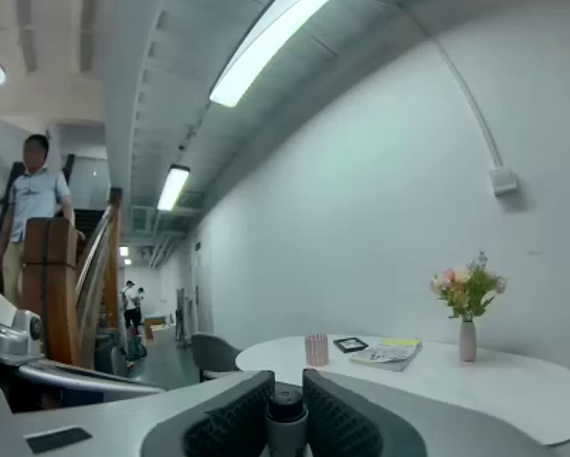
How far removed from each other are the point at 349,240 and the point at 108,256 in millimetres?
2934

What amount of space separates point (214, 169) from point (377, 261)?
8.694 feet

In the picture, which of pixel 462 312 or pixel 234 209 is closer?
pixel 462 312

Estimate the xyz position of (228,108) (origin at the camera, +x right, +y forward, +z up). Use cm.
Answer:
(-53.0, 196.4, 116.6)

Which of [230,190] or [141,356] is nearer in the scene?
[230,190]

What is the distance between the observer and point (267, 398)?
0.086 metres

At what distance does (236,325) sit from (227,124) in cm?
223.8

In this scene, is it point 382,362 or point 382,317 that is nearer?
point 382,362

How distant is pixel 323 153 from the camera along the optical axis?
142.4 centimetres

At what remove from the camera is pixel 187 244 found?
4.450 metres

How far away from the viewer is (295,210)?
1606 millimetres

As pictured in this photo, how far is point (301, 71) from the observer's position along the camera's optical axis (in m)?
1.629

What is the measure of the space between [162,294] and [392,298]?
5110 millimetres

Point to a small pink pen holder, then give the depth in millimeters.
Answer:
[318,349], 687 millimeters

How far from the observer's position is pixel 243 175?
8.094 feet

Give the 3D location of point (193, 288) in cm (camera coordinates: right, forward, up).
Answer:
(-187.5, 405.9, -118.8)

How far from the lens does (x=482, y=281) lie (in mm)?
476

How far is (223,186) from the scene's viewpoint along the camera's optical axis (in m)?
2.982
